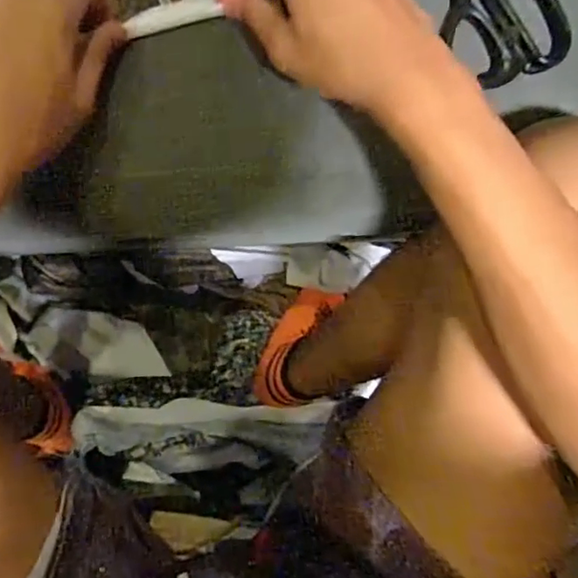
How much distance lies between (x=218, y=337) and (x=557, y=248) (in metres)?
0.44

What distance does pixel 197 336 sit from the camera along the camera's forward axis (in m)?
0.66

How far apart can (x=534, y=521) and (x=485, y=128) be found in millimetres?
289

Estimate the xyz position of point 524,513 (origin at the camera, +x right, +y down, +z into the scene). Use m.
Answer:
(0.158, 0.155, 0.435)

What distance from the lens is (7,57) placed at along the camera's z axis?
248mm

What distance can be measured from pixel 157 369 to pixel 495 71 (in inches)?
17.17

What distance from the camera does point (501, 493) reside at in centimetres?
45.3

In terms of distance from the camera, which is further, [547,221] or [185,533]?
[185,533]

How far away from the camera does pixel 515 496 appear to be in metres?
0.44

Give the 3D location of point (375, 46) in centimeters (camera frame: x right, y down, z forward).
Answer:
(3.8, -11.2, 26.4)

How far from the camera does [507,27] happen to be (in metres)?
0.37

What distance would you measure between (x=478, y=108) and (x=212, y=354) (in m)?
0.45

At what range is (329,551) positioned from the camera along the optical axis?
0.45 metres

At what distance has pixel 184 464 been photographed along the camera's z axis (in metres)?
0.60

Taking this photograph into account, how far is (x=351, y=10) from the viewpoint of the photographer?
263 millimetres

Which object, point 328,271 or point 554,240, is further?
point 328,271

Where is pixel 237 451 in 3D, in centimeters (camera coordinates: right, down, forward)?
(-6.1, 17.7, 62.4)

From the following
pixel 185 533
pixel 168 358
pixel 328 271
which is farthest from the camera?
pixel 328 271

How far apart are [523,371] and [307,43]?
19.2 centimetres

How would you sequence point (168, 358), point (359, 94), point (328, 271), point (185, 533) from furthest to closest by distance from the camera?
point (328, 271)
point (168, 358)
point (185, 533)
point (359, 94)

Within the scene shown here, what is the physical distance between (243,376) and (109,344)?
160 millimetres

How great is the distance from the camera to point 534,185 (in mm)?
283

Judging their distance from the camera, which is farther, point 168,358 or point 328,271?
point 328,271
